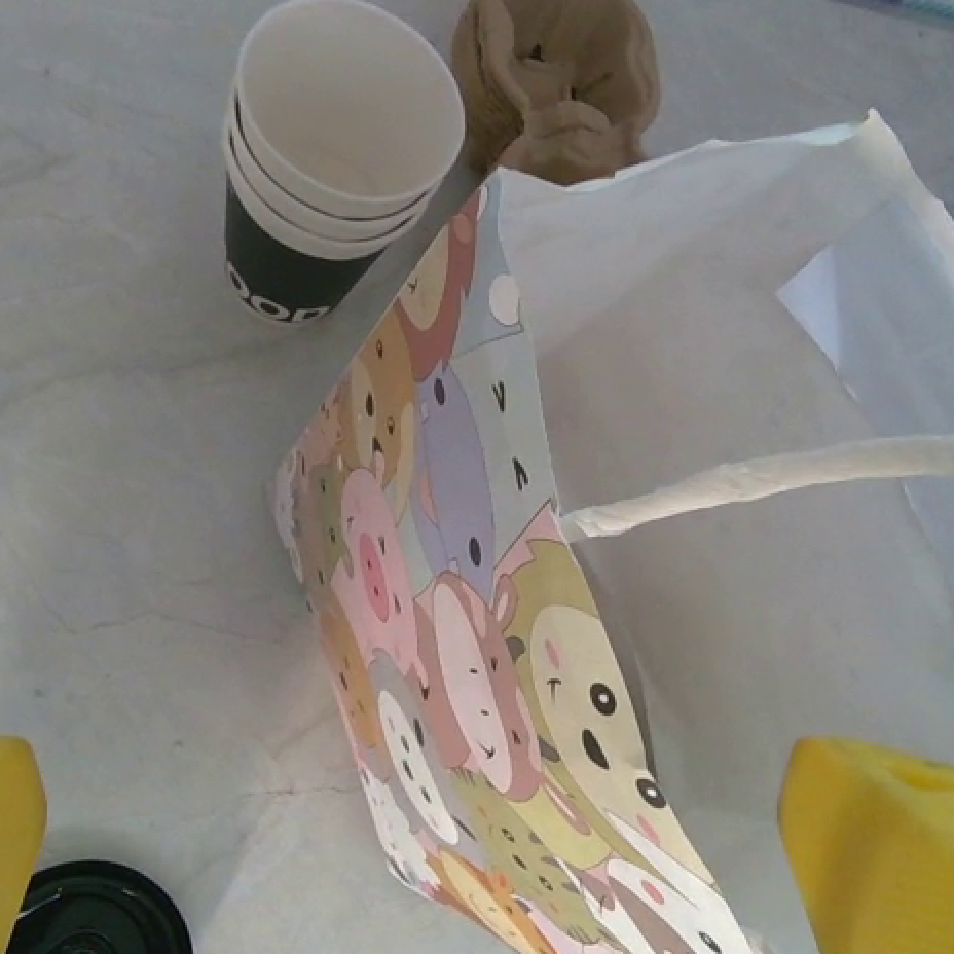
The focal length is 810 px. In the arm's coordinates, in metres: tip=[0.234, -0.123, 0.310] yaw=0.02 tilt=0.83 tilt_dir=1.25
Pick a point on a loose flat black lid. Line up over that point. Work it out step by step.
Loose flat black lid: pixel (99, 918)
Spot straight below the gripper: (180, 753)
Gap right in the image ≈ -0.028 m
Gap up in the image ≈ -0.060 m
Image right, in the arm's axes = (cos(yaw), sin(yaw)) = (cos(0.02), sin(0.02)) = (1.000, 0.020)
Image up, in the arm's axes = (-sin(yaw), cos(yaw)) = (-0.020, 1.000)
Move = gap right × image right + gap up × image up = -0.028 × (1.000, 0.020) + (-0.060) × (-0.020, 1.000) = (-0.027, -0.061) m
New position = tip + move = (0.234, -0.123) + (-0.027, -0.061) = (0.207, -0.184) m
Length of the move = √((-0.027)² + (-0.061)²) = 0.067 m
Lined up before the move (within 0.02 m)? 0.067 ≥ 0.02, so no
